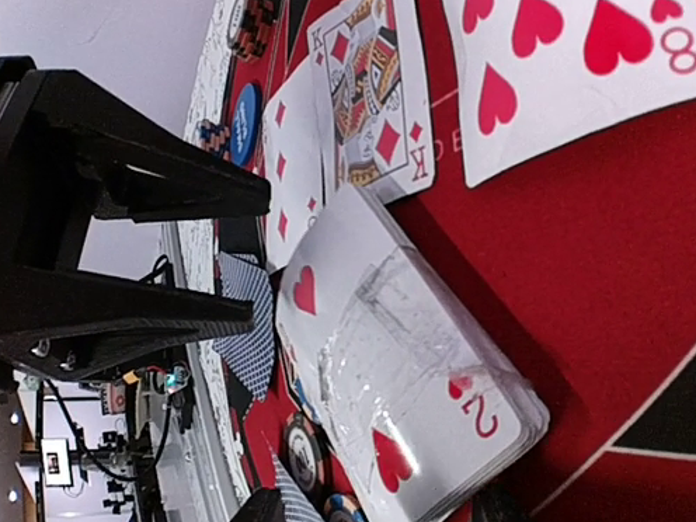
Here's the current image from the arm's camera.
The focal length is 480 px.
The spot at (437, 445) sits 8.8 cm from the camera.
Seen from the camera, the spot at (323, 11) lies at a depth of 18.2 cm.
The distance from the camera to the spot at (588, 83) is 7.2 cm.
